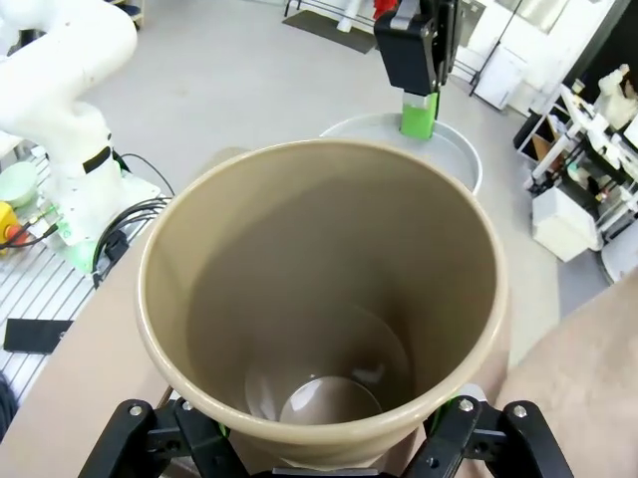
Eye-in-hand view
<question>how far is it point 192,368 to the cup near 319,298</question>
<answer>0.067 m</answer>
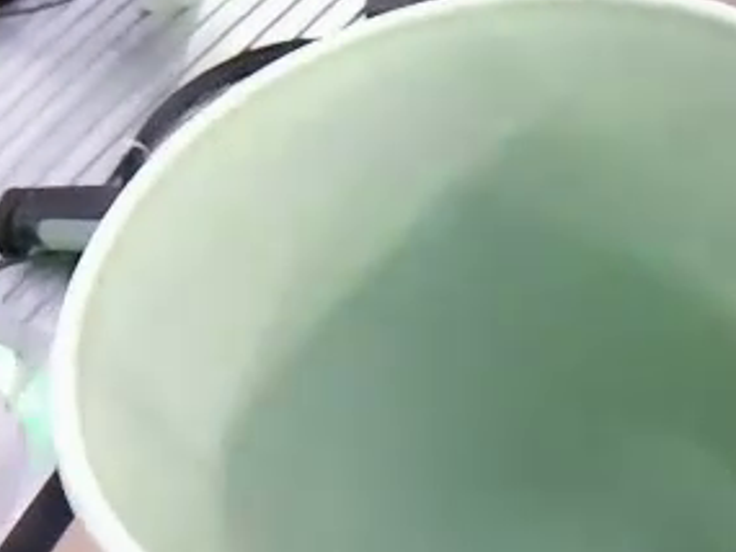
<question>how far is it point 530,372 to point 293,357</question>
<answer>0.043 m</answer>
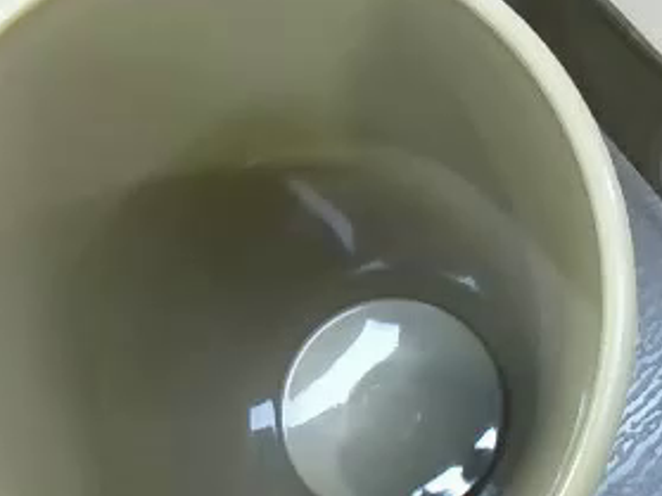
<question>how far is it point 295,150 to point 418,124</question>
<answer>0.026 m</answer>
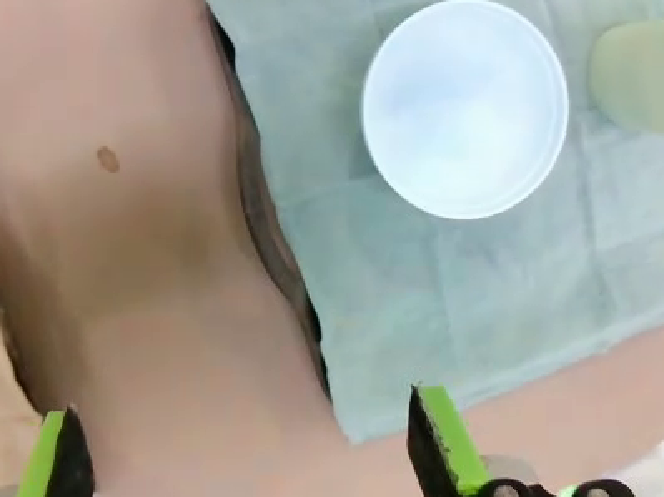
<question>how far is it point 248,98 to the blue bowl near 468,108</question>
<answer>0.116 m</answer>
